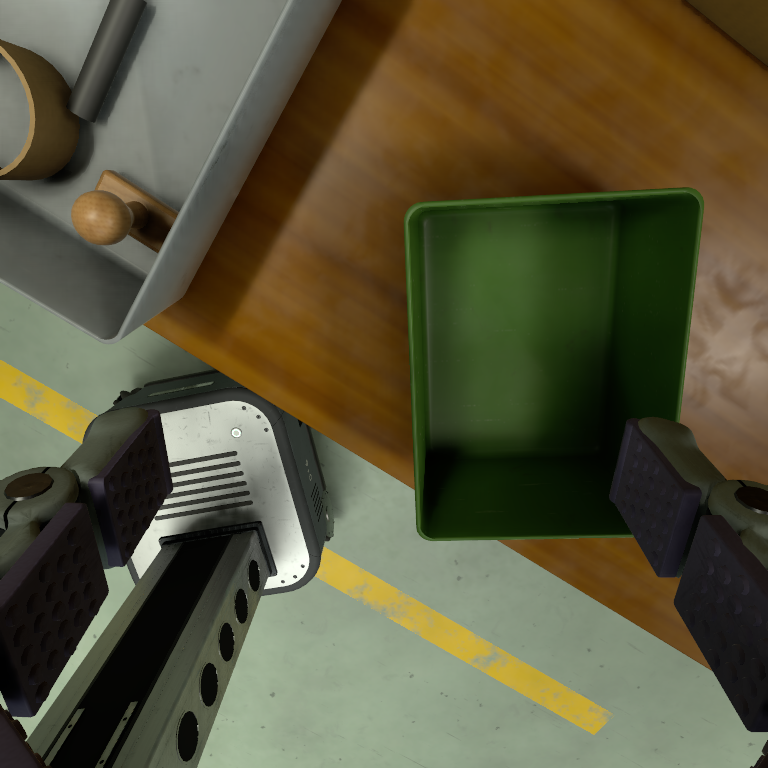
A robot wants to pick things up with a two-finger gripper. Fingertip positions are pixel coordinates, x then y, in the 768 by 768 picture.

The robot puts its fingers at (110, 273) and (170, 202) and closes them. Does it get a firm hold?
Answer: No

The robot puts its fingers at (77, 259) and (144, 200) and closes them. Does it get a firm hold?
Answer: No

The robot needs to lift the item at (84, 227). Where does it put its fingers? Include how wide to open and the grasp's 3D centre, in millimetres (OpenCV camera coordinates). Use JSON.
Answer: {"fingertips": [[106, 172], [126, 258]], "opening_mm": 51, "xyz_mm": [-164, -103, 358]}

